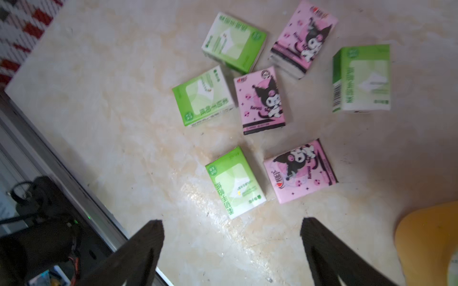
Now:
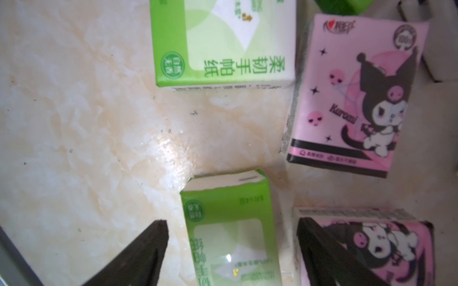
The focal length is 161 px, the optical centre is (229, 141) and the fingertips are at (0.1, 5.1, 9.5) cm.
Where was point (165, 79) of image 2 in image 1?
[187, 122]
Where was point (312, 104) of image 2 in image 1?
[243, 109]
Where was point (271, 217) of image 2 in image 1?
[244, 160]
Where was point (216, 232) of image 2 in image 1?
[224, 176]
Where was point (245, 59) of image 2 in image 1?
[213, 103]
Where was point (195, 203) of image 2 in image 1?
[212, 167]
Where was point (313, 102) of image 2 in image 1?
[243, 108]
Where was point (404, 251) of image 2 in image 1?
[310, 154]
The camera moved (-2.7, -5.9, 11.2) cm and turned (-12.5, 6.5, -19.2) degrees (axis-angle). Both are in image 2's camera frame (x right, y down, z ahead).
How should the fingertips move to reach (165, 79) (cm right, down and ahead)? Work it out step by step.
Match in image 1: (187, 122)
Lens distortion: small, but non-square pixels can throw off triangulation
Estimated depth ~ 8.4 cm
Right of the camera = (x - centre x) * depth / focal length = (165 - 229) * 8.4 / 161 = -3.3 cm
Down from the camera = (y - centre y) * depth / focal length = (79 - 141) * 8.4 / 161 = -3.2 cm
Offset = (right, down, depth) - fingertips = (-3.3, -3.2, 8.4) - (0.1, 5.1, 9.5) = (-3.4, -8.3, -1.1) cm
Between the fingers? no
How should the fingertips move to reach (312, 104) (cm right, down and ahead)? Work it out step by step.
Match in image 1: (243, 109)
Lens distortion: small
Without the rotation = (243, 109) rotated by (12.5, -6.5, 19.2) degrees = (242, 75)
Parallax in x = 242 - 312 = -70 px
Pixels from centre = 242 - 229 = 13 px
Depth = (focal length * move right - pixels from centre * move ahead) / parallax = (161 * (-2.7) - 13 * 11.2) / (-70) = (-434.7 - 145.6) / (-70) = -580.3 / (-70) = 8.3 cm
Right of the camera = (x - centre x) * depth / focal length = (312 - 229) * 8.3 / 161 = 4.3 cm
Down from the camera = (y - centre y) * depth / focal length = (104 - 141) * 8.3 / 161 = -1.9 cm
Offset = (right, down, depth) - fingertips = (4.3, -1.9, 8.3) - (0.1, 5.1, 9.5) = (4.2, -7.0, -1.2) cm
Between the fingers? no
